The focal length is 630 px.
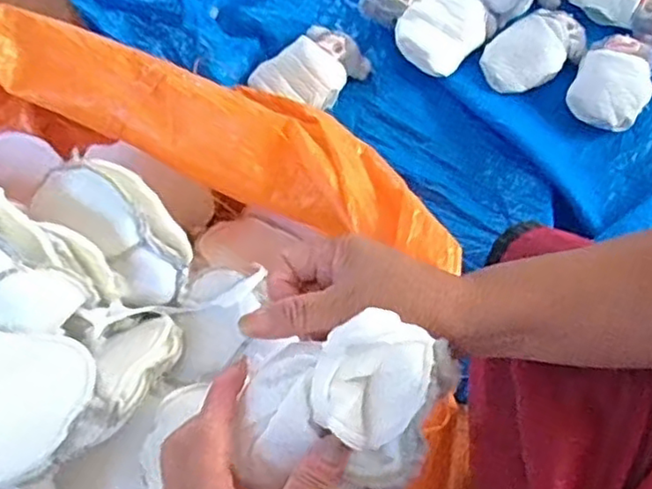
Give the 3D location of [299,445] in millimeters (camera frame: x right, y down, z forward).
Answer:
(-13, 107, 338)

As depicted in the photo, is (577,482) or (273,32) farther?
(273,32)

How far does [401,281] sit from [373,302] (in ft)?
0.07

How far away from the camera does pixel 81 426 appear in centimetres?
59.2

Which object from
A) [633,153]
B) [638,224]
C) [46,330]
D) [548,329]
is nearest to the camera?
[548,329]

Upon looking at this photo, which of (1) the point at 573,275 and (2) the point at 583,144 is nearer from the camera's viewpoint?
(1) the point at 573,275

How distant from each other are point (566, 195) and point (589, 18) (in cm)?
37.6

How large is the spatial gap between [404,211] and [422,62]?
36.2cm

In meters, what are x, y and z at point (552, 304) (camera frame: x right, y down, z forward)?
(0.129, 0.034, 0.344)

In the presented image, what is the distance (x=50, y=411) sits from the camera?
59.4 centimetres

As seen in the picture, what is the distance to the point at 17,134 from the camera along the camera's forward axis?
0.91 metres

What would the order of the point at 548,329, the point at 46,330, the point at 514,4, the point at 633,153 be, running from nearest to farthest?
the point at 548,329 → the point at 46,330 → the point at 633,153 → the point at 514,4

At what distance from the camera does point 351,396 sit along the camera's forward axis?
32.4 centimetres

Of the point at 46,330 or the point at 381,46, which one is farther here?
the point at 381,46

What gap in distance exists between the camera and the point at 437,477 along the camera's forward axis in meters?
0.57

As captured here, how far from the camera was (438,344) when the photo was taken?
0.33 m

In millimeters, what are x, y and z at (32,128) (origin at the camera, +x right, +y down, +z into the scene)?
(-365, -146, 906)

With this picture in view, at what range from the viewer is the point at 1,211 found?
66.8 centimetres

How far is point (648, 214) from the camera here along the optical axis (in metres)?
0.80

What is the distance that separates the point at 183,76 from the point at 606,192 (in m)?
0.57

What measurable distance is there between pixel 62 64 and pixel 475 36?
61.0 cm

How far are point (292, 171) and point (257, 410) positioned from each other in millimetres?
445

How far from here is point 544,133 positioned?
92.3 centimetres
